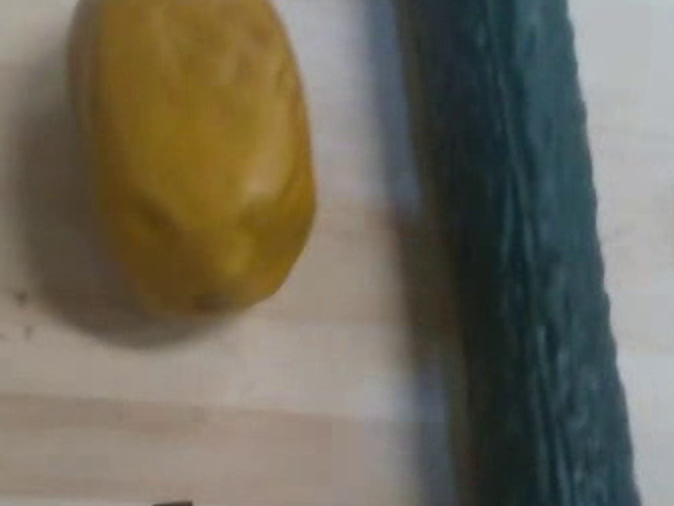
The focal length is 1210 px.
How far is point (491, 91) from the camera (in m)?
0.291
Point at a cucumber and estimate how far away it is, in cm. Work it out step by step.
Location: (487, 35)
Endpoints: (457, 285), (602, 264)
Size in the image = sqrt((602 - 457)^2 + (285 - 264)^2) = 147 px
Real size ≈ 3.3 cm
Depth = focal length * real size / size in the image = 1210 * 3.3 / 147 = 27.2 cm
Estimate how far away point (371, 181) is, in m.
0.317
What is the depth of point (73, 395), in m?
0.286
